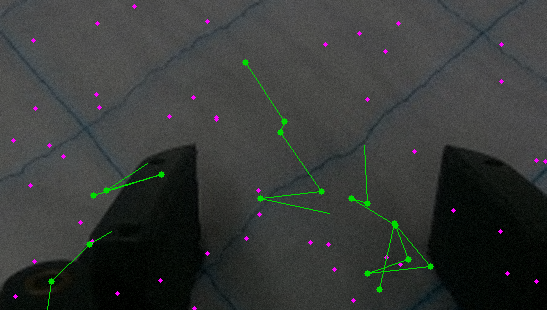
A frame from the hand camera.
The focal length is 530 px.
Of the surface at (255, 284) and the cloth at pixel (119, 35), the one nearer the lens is the surface at (255, 284).
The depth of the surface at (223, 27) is 14.0 cm.
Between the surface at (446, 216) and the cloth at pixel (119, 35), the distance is 9.5 cm.
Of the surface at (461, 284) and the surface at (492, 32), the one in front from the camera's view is the surface at (461, 284).
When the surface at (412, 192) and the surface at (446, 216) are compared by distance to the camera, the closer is the surface at (446, 216).
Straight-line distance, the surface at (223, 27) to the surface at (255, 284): 7.0 cm.
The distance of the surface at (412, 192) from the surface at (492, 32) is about 5.4 cm.
